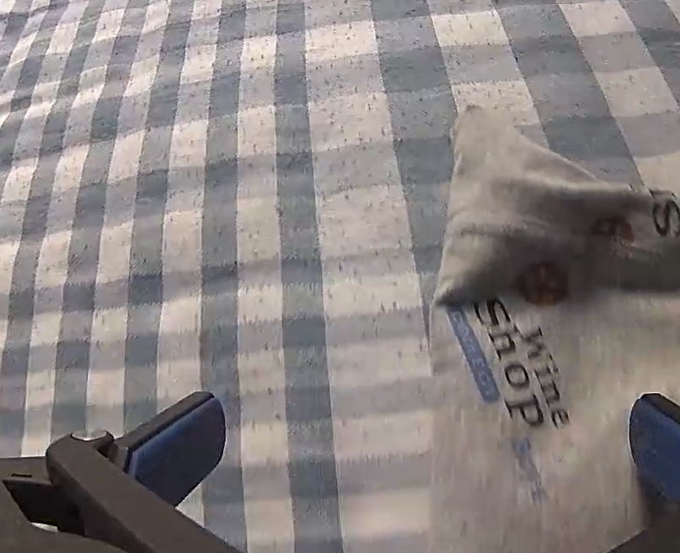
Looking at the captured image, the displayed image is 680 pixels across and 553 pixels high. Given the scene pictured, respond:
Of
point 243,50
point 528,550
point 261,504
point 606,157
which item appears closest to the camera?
point 528,550

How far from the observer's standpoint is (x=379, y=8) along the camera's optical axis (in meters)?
0.29

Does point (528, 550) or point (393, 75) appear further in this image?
point (393, 75)

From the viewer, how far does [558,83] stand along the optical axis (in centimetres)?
25.5

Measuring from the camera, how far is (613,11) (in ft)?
0.91

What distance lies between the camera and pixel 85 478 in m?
0.08

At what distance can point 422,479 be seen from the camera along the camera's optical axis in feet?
0.60

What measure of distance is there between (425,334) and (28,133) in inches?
8.85

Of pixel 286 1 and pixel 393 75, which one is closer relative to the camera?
pixel 393 75

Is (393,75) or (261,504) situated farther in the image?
(393,75)

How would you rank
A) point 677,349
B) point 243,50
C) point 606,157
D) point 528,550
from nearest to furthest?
point 528,550 → point 677,349 → point 606,157 → point 243,50

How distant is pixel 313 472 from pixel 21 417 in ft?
0.38

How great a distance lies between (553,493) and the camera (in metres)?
0.15

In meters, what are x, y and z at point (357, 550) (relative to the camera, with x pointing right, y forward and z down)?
(0.003, 0.175, 0.081)

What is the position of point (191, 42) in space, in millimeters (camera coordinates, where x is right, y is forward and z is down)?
(-78, 301, -117)

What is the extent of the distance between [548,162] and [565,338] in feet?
0.19

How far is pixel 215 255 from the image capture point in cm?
23.4

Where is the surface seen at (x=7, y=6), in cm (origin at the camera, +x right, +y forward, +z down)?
(-22.9, 35.2, -17.4)

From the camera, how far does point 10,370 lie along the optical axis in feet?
0.74

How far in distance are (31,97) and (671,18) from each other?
0.34m

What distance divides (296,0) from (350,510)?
247 millimetres

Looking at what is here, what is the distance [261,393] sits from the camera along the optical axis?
0.20 meters

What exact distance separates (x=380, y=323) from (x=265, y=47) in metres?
0.15
